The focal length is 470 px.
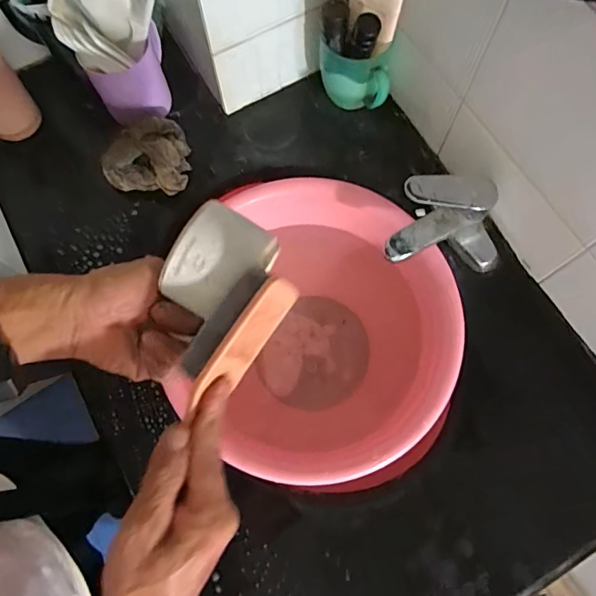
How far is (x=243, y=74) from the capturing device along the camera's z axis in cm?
57.8

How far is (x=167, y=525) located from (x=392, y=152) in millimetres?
499

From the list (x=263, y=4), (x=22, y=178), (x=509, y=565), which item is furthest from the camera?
(x=22, y=178)

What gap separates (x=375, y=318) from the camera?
2.170ft

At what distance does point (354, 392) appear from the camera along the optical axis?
1.989 ft

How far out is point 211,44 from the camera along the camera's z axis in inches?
20.51

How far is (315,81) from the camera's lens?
25.24 inches

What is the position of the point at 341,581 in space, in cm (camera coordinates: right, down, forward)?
(4.2, 27.3, 45.1)

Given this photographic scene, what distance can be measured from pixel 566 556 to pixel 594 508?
54 millimetres

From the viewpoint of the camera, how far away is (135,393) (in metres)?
0.513

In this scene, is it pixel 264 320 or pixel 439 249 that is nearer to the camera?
pixel 264 320

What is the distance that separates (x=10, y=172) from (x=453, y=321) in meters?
0.595

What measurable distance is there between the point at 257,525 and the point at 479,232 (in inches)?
15.63

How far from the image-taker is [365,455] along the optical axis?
49.2 centimetres

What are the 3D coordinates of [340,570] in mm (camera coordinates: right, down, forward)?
(41, 264, 453)

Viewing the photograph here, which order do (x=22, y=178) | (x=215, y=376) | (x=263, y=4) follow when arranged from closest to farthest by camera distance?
(x=215, y=376) < (x=263, y=4) < (x=22, y=178)

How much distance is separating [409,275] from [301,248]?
183 millimetres

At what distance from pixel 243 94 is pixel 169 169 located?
15.4cm

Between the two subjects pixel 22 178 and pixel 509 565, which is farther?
pixel 22 178

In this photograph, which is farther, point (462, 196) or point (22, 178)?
point (22, 178)

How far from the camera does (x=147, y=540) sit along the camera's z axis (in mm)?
272

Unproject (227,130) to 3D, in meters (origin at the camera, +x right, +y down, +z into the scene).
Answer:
(-0.092, -0.217, 0.609)

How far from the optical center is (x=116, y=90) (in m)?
0.548
